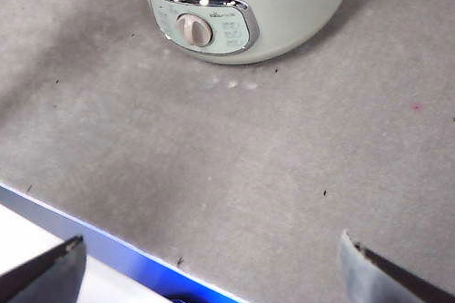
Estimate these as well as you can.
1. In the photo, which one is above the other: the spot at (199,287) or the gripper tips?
In the photo, the gripper tips are above the spot at (199,287).
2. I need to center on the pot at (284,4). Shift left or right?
To reach the pot at (284,4), the hand has to go right.
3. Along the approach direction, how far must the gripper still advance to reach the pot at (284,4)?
Along the tool axis, the pot at (284,4) sits beyond the tool tip by 31.7 cm.
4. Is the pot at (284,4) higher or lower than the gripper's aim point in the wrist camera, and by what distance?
In the gripper's frame, the pot at (284,4)'s up/down displacement from the approach line is 7.5 cm up.
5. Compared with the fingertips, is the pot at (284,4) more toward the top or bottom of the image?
The pot at (284,4) is nearer the top of the image than the fingertips.
